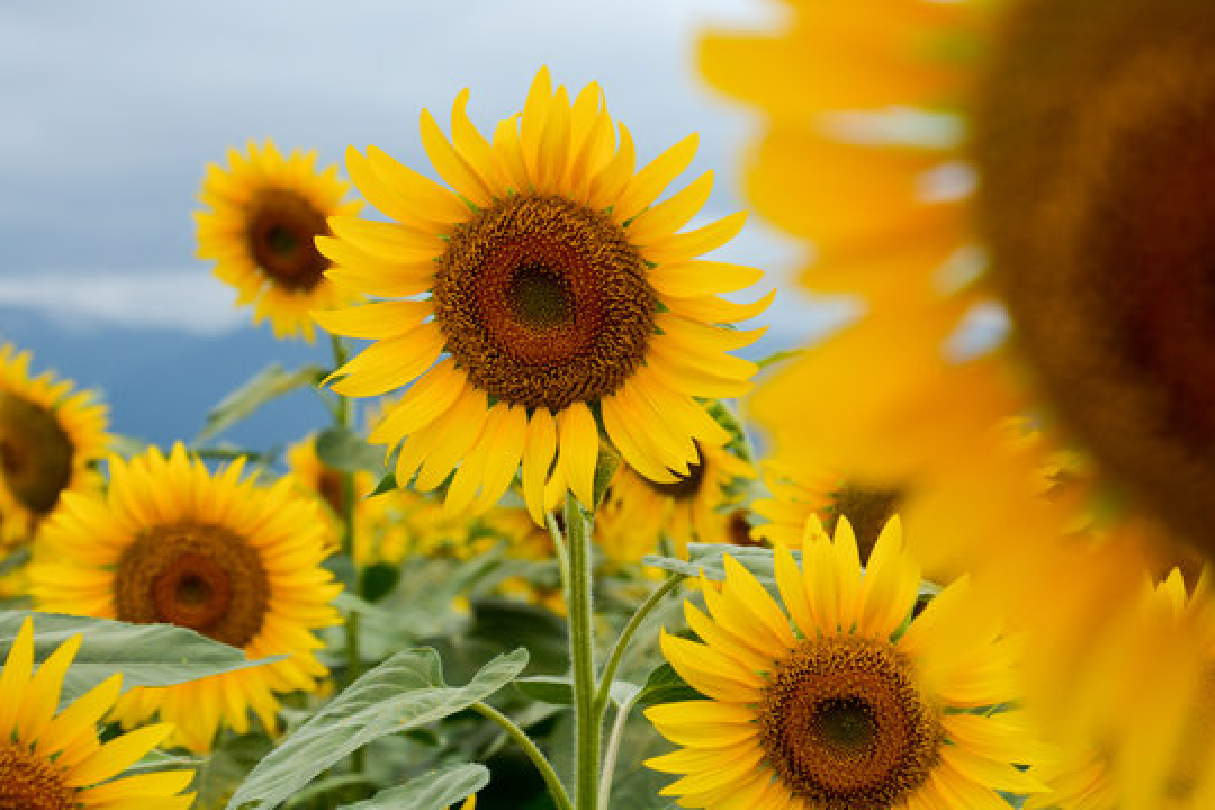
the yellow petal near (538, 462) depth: 86.0 centimeters
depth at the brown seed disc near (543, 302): 89.2 centimeters
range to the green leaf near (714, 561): 84.8 centimeters
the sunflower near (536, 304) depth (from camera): 89.3 centimeters
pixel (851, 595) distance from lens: 83.8 centimeters
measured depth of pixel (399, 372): 87.4 centimeters
